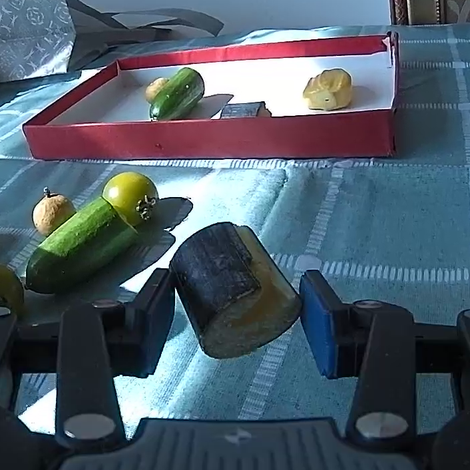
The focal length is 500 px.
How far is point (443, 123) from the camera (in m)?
0.365
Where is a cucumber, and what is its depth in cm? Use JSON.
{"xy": [94, 235], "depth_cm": 26.4}
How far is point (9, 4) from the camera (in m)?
0.647
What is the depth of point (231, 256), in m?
0.128
